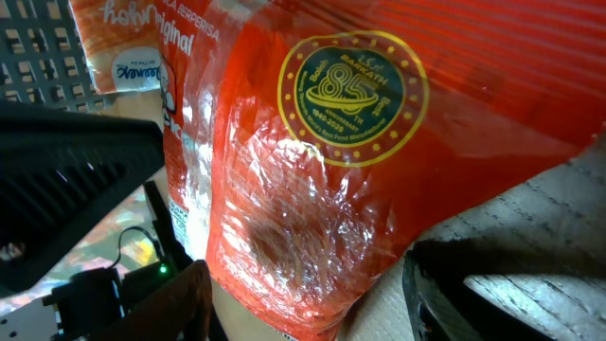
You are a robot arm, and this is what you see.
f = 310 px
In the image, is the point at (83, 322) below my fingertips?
Yes.

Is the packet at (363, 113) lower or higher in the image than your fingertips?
In the image, the packet at (363, 113) appears higher than the fingertips.

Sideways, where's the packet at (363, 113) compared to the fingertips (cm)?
Estimate: 1.2cm to the right.

